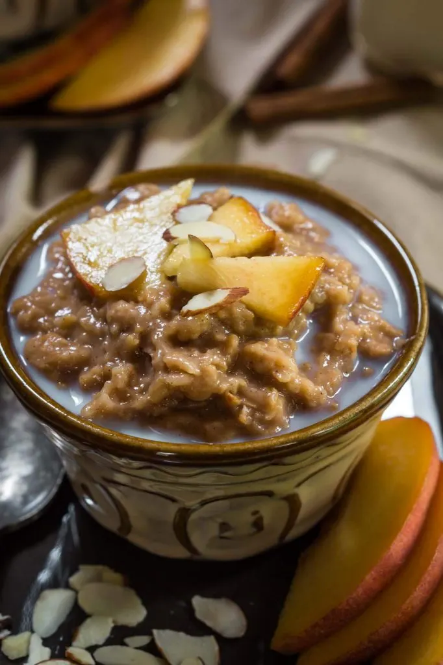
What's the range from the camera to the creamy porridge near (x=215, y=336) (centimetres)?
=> 23.3cm
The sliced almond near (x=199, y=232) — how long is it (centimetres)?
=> 1.7cm
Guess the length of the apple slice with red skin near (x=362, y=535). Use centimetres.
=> 6.5cm
